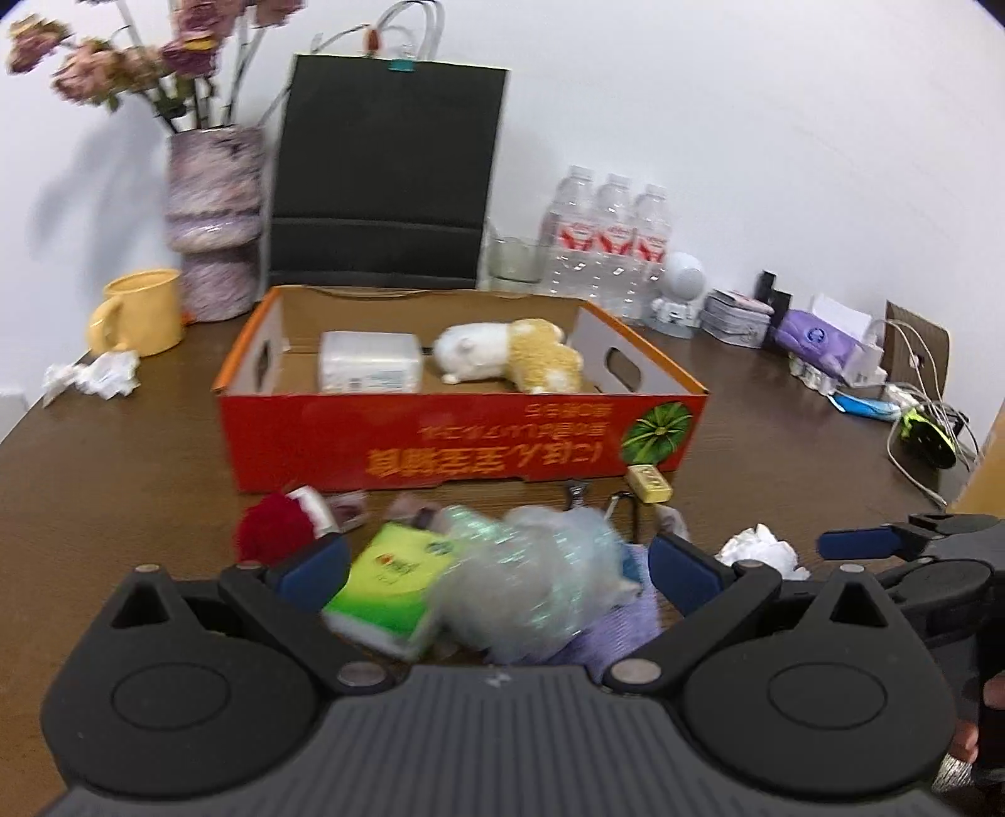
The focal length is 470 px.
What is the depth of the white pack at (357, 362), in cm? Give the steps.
Physical span ≈ 8.7 cm
Endpoints: (318, 362), (423, 362)
Span in pixels = 423 − 318 = 105 px
Depth = focal length × physical span ÷ span in pixels = 470 × 8.7 ÷ 105 = 38.9 cm
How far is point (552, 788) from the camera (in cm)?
3.9
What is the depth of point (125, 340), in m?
0.379
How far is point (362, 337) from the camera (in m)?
0.396
